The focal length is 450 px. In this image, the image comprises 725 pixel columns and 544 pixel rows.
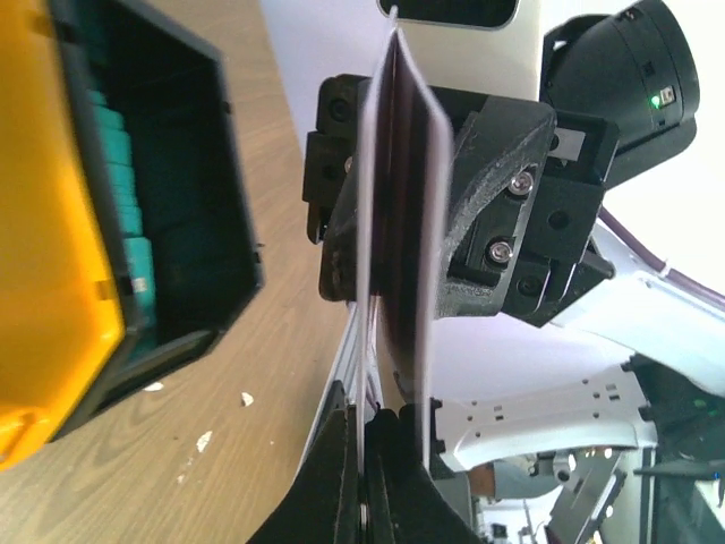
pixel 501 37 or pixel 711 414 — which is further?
pixel 711 414

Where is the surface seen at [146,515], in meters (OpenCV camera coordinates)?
(-0.125, 0.139, 0.256)

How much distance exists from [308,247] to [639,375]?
0.394 meters

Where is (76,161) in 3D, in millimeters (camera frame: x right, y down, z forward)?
(-95, -39, 147)

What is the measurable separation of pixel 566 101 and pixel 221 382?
0.983 ft

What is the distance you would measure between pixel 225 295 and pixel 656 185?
0.593m

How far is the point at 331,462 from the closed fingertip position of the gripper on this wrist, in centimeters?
2.8

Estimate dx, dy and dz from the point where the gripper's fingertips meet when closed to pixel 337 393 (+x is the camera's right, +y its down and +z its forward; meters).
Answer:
(-0.032, 0.120, 0.490)

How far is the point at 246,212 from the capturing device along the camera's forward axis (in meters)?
0.262

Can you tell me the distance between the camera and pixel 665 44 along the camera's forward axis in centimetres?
17.5

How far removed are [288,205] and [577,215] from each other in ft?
1.413

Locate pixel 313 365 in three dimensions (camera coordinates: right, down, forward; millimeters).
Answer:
(-58, 108, 541)

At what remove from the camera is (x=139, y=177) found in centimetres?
27.1

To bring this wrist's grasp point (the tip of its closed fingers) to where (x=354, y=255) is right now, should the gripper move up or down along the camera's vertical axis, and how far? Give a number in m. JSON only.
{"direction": "up", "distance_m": 0.038}

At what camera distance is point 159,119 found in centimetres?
26.3

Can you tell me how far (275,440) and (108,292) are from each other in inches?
12.18

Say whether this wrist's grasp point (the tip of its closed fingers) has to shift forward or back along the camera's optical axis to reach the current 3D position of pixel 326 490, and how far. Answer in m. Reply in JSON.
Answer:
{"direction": "back", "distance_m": 0.034}

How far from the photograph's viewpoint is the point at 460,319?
76.9 cm

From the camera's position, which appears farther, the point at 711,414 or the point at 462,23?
the point at 711,414

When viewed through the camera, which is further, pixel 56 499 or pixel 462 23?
pixel 56 499

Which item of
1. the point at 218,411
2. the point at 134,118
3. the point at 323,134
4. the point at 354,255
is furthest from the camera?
the point at 218,411

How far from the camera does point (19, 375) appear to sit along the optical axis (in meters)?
0.156

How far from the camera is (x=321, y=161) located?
0.163 m

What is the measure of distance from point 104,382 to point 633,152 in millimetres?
250

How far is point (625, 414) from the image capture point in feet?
1.251

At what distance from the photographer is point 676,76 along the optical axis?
176 mm

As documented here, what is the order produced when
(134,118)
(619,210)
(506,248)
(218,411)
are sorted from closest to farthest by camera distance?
(506,248) → (134,118) → (218,411) → (619,210)
